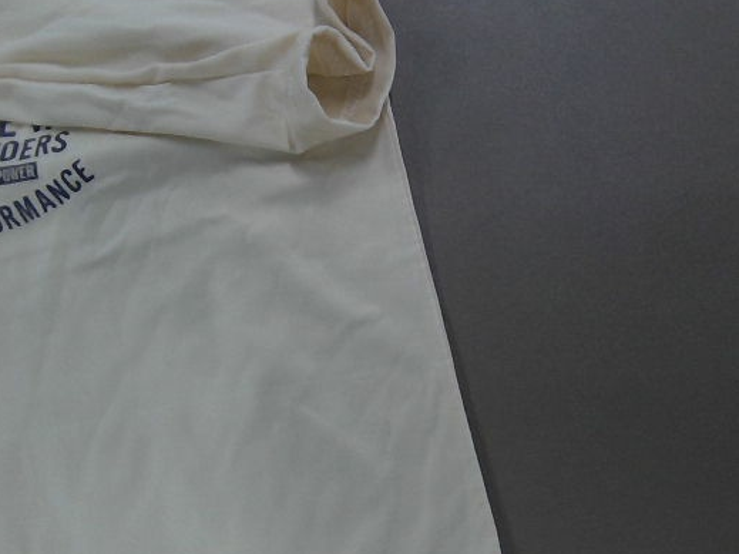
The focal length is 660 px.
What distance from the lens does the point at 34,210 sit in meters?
0.279

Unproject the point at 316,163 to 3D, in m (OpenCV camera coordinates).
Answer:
(-0.022, -0.047, 0.270)

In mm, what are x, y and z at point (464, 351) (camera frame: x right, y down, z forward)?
(37, 29, 253)

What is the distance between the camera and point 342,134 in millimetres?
263

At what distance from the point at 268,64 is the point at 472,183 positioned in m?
0.100

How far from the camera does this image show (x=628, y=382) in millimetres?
245

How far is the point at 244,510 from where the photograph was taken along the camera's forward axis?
0.252 meters

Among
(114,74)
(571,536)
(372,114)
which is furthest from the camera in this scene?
(114,74)

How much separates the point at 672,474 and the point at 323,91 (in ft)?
0.652

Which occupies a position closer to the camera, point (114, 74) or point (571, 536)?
point (571, 536)

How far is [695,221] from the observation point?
0.822 feet

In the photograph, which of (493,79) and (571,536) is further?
(493,79)

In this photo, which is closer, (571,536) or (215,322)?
(571,536)

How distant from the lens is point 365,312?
0.259 meters

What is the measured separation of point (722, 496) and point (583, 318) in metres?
0.080

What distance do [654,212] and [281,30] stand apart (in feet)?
0.559

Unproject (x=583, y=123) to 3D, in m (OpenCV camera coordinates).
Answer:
(0.085, -0.061, 0.261)

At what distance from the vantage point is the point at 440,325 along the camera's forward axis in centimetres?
25.5

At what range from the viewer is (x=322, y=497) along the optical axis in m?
0.250

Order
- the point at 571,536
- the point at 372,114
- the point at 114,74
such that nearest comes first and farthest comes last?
the point at 571,536 → the point at 372,114 → the point at 114,74

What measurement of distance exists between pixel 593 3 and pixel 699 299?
0.416 ft

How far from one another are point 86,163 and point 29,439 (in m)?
0.115

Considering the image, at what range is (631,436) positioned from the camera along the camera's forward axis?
0.793ft
